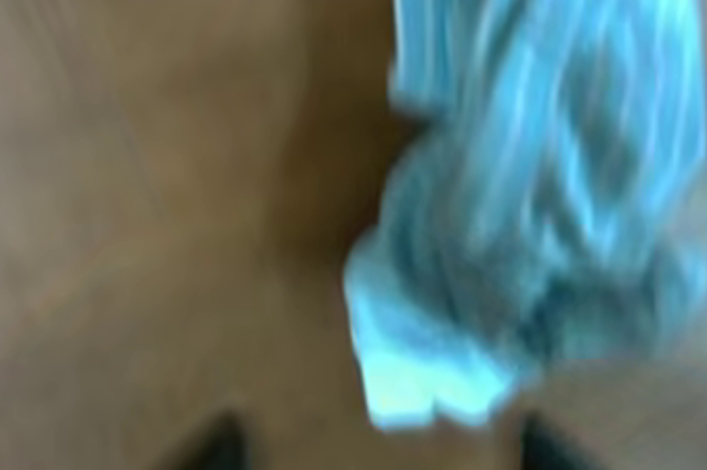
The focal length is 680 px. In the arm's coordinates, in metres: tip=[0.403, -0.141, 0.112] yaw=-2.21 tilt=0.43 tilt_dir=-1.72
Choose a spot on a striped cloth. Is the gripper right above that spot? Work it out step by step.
Striped cloth: at (519, 273)
Going straight down, the gripper lands at: (230, 215)
Offset right in the image ≈ 0.082 m
Offset up in the image ≈ -0.018 m
Image right, in the arm's axes = (cos(yaw), sin(yaw)) = (cos(-2.21), sin(-2.21)) = (-0.597, -0.803)
Image up, in the arm's axes = (-sin(yaw), cos(yaw)) = (0.803, -0.597)
Move = offset right * image right + offset up * image up = 0.082 * (-0.597, -0.803) + (-0.018) * (0.803, -0.597) = (-0.063, -0.055) m
Target = tip + move = (0.403, -0.141) + (-0.063, -0.055) = (0.340, -0.196) m
Length of the move = sqrt((-0.063)^2 + (-0.055)^2) = 0.084 m
Lined up (within 0.02 m)? 0.084 >= 0.02, so no
